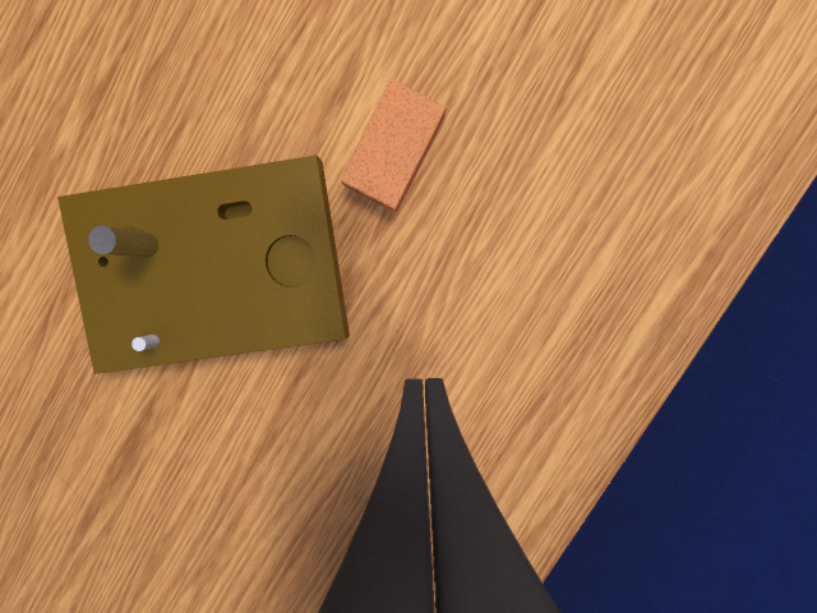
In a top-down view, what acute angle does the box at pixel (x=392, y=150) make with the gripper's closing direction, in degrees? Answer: 61 deg
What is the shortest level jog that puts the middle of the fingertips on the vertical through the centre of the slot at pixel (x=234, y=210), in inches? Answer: 6.4 in
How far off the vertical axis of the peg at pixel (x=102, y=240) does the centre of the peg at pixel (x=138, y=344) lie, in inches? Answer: 2.8 in
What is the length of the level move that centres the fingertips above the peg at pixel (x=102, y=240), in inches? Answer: 8.5 in
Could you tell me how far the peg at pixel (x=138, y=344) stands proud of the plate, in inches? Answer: 0.6 in
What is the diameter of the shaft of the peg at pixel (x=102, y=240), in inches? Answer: 0.7 in
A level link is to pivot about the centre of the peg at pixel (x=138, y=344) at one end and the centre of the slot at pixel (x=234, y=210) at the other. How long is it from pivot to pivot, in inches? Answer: 4.6 in
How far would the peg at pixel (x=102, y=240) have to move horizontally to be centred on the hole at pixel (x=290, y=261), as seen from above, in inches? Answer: 4.3 in
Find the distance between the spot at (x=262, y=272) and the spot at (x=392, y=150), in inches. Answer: 5.1 in
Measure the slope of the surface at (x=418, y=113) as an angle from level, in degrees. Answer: 0 deg
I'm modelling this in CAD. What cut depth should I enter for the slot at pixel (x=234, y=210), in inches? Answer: 0.5 in
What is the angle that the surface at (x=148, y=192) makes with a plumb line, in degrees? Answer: 90 deg
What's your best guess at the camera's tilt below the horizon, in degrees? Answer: 85 deg
